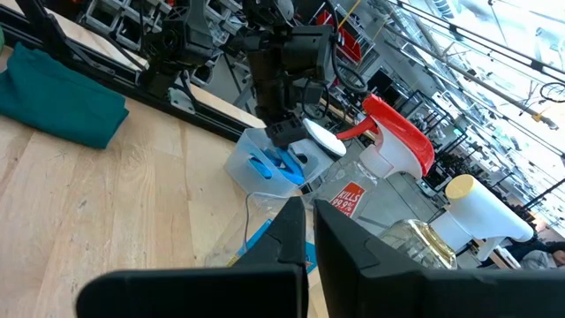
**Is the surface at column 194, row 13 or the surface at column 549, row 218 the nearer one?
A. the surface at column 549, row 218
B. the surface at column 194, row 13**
B.

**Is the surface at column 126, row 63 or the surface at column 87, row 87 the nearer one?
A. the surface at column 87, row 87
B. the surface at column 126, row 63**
A.

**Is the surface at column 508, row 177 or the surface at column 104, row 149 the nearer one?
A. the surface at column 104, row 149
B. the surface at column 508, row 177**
A.

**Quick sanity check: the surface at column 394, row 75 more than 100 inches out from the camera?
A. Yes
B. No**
A.

